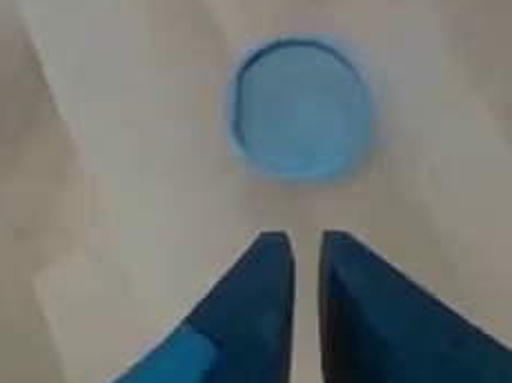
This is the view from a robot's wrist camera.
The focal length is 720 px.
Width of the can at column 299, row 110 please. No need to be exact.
3in
